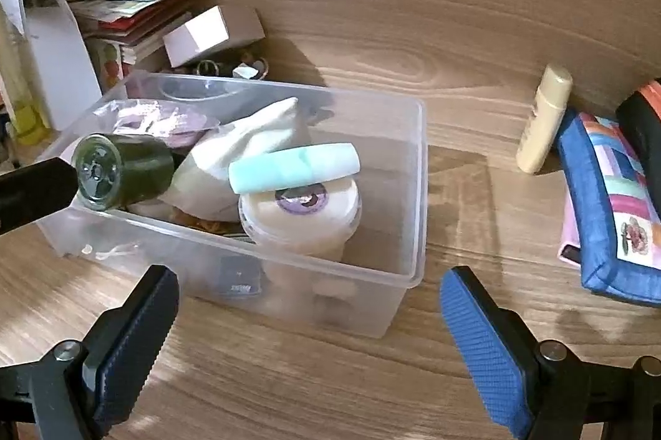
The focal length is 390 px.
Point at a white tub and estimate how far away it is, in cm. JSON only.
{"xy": [298, 215], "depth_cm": 20.1}
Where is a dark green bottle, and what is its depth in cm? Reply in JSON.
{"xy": [121, 170], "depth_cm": 17.2}
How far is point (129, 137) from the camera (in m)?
0.194
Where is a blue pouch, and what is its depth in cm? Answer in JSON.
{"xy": [622, 219], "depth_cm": 18.9}
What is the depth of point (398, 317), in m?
0.220
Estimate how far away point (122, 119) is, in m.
0.235
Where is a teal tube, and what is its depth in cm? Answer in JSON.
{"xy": [293, 166], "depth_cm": 20.3}
